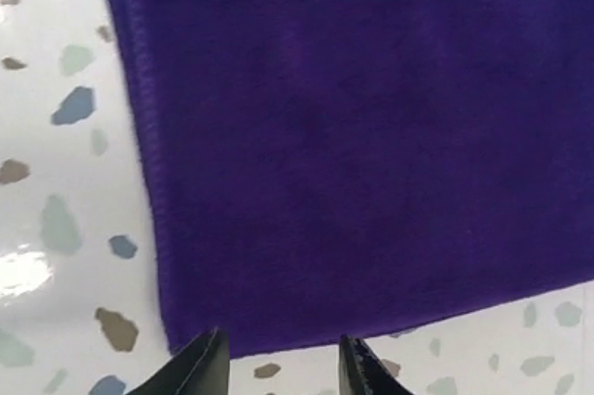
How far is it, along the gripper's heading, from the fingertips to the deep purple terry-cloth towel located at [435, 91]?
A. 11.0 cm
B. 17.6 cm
A.
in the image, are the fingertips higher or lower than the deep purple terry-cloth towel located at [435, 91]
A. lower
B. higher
A.
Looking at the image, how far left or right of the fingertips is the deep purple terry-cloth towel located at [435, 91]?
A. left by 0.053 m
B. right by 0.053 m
B.
